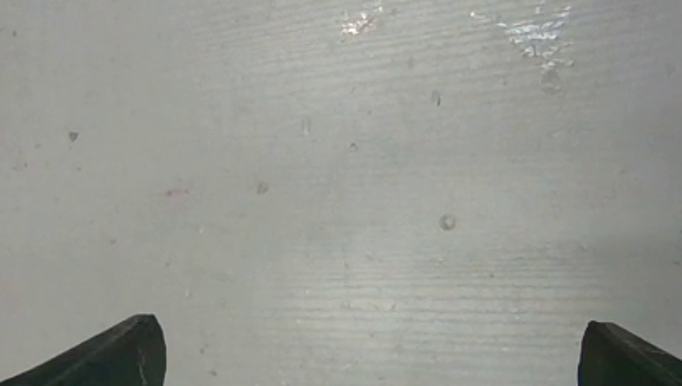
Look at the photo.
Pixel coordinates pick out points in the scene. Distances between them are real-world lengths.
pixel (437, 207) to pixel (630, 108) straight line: 78 mm
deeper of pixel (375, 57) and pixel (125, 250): Pixel (125, 250)
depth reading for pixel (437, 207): 279 mm
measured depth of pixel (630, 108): 249 mm
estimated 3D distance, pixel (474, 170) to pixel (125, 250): 163 mm
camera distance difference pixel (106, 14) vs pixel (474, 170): 46 mm
